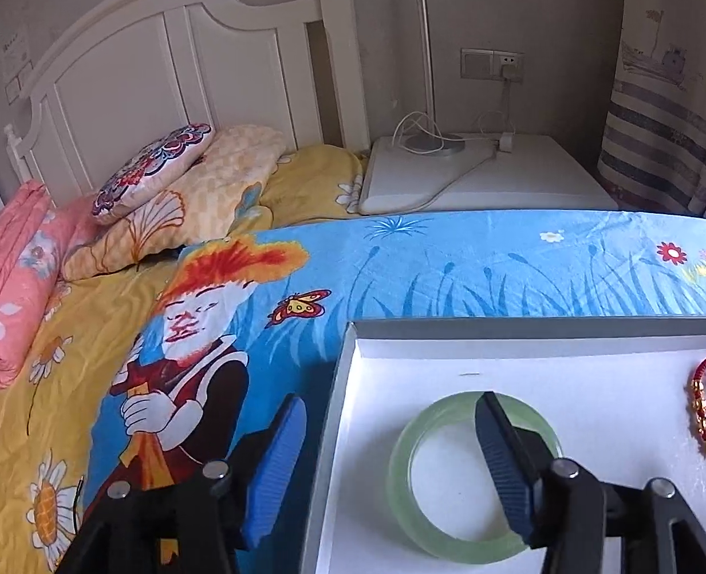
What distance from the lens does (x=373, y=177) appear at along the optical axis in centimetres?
72.5

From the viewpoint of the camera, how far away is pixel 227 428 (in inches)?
7.20

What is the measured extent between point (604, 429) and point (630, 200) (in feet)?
2.312

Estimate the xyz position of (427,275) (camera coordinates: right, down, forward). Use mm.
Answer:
(53, -9, 249)

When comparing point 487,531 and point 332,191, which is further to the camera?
point 332,191

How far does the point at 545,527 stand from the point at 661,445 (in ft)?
0.462

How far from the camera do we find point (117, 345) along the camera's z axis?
496 mm

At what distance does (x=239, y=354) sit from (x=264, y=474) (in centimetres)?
15.6

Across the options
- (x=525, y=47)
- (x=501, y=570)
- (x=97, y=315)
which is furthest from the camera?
(x=525, y=47)

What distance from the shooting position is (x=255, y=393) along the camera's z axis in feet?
0.653

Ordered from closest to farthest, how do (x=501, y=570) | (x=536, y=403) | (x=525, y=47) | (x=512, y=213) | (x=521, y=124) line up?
(x=501, y=570)
(x=536, y=403)
(x=512, y=213)
(x=525, y=47)
(x=521, y=124)

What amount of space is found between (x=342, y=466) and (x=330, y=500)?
22 mm

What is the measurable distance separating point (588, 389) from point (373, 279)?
0.162 m

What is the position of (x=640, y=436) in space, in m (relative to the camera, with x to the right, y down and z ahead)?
(0.149, 0.077, 0.127)

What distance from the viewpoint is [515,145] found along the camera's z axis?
2.561 ft

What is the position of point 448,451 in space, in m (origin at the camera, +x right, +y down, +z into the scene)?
(0.044, 0.078, 0.151)

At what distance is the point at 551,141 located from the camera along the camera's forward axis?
800 millimetres

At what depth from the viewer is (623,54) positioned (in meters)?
0.471

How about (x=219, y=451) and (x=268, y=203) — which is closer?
(x=219, y=451)

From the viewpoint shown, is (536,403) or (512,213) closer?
(536,403)

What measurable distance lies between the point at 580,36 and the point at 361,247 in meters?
0.950

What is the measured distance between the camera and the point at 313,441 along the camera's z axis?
0.559ft

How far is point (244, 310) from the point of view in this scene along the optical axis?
0.830 ft
